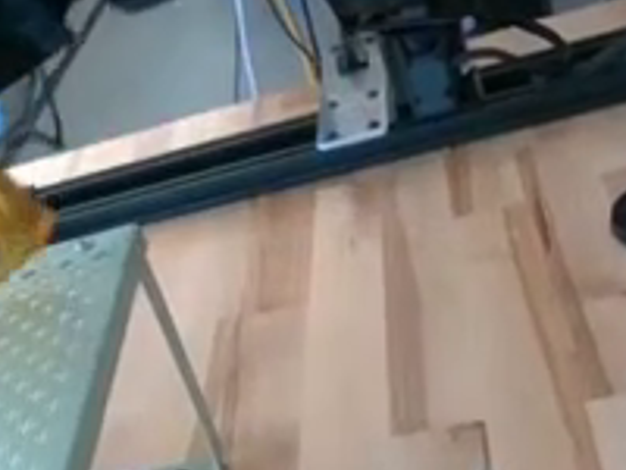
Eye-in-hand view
> how far the surface at [471, 101] from the surface at [170, 161]
Tell me briefly.
0.228m or so.
> How far from the camera would you say the surface at [543, 79] is? Answer in a sentence.
That's 0.709m.
> Of the surface at [283, 252] and the surface at [367, 343], which one is farther from the camera? Answer in a sentence.
It would be the surface at [283, 252].
> what is distance between the surface at [283, 252] and the surface at [333, 170]
Tell me briefly.
Just about 0.095m.
> what is distance of the surface at [471, 101] to the camera
Tell me briefly.
Close to 0.712m.
> How far is the surface at [514, 130] from where the picture was taken? Tell me briefly.
Close to 0.698m.
> Depth of the surface at [170, 161] from the viewer? Tell me briefly.
Roughly 0.779m.
